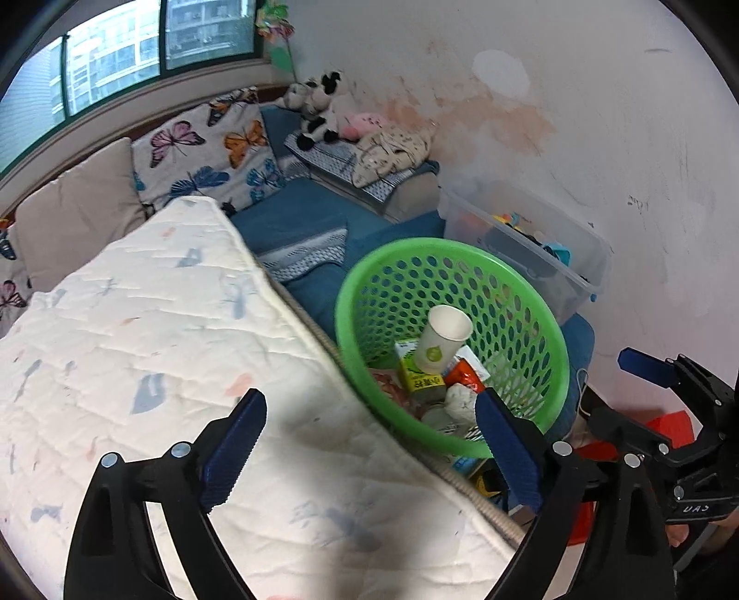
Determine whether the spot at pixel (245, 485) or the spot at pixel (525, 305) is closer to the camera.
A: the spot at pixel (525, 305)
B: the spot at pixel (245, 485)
B
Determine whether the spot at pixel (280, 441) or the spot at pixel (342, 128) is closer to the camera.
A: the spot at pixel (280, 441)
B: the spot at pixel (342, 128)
A
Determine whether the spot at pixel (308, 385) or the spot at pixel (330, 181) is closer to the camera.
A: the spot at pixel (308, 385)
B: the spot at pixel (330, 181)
A
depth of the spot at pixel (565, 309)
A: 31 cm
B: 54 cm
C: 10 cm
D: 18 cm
B
